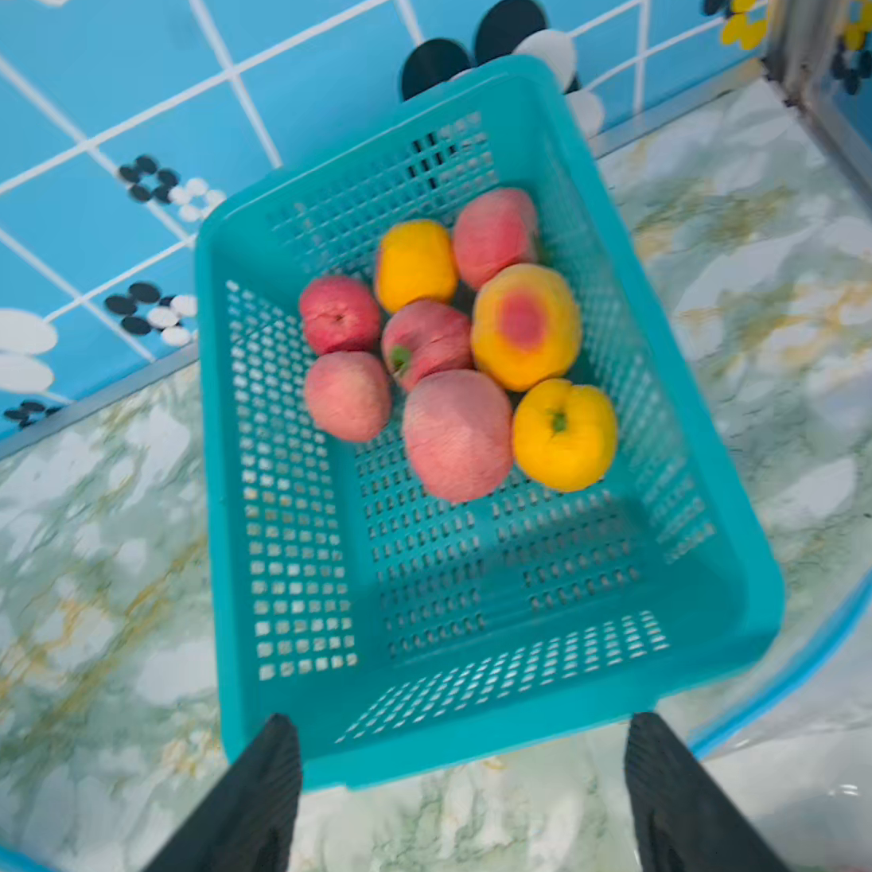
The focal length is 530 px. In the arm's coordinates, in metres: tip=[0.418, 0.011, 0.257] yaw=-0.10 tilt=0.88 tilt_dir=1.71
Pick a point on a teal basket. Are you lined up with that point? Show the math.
Teal basket: at (441, 635)
Going straight down, the gripper lands at: (543, 703)
Error right in the image ≈ -0.075 m
Error up in the image ≈ 0.032 m
Image right, in the arm's axes = (cos(yaw), sin(yaw)) = (cos(-0.10), sin(-0.10)) = (0.995, -0.100)
Image up, in the arm's axes = (-sin(yaw), cos(yaw)) = (0.100, 0.995)
Move = error right · image right + error up · image up = -0.075 · (0.995, -0.100) + 0.032 · (0.100, 0.995) = (-0.071, 0.039) m
New position = tip + move = (0.418, 0.011) + (-0.071, 0.039) = (0.347, 0.050) m
Distance to move = √((-0.071)² + 0.039²) = 0.081 m
Lined up (within 0.02 m)? 0.081 ≥ 0.02, so no
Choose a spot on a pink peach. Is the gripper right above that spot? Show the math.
Pink peach: at (346, 389)
Going straight down, the gripper lands at: (543, 703)
Error right in the image ≈ -0.126 m
Error up in the image ≈ 0.175 m
Image right, in the arm's axes = (cos(yaw), sin(yaw)) = (cos(-0.10), sin(-0.10)) = (0.995, -0.100)
Image up, in the arm's axes = (-sin(yaw), cos(yaw)) = (0.100, 0.995)
Move = error right · image right + error up · image up = -0.126 · (0.995, -0.100) + 0.175 · (0.100, 0.995) = (-0.108, 0.187) m
New position = tip + move = (0.418, 0.011) + (-0.108, 0.187) = (0.310, 0.198) m
Distance to move = √((-0.108)² + 0.187²) = 0.216 m
Lined up (within 0.02 m)? 0.216 ≥ 0.02, so no
